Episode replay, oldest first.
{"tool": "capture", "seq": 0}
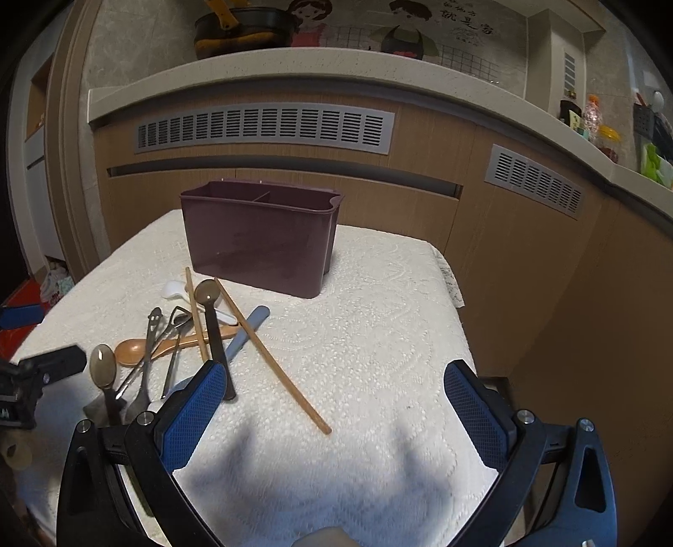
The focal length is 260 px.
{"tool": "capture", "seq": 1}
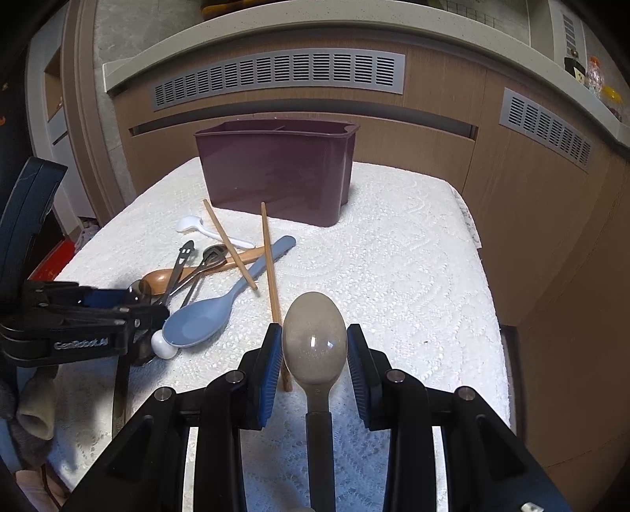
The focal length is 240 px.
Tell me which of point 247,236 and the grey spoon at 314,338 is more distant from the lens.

point 247,236

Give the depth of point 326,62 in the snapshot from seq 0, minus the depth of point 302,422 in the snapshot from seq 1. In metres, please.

0.18 metres

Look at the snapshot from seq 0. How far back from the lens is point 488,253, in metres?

0.49 metres

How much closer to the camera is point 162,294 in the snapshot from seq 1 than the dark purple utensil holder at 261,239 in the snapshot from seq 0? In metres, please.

0.07 metres

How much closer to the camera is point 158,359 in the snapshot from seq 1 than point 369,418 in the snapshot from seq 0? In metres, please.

0.03 metres

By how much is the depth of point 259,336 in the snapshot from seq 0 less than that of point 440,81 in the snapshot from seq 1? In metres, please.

0.04 metres

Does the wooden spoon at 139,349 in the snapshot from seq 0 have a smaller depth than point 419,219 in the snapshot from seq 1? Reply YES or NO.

YES

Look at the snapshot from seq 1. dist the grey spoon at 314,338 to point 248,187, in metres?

0.22 metres

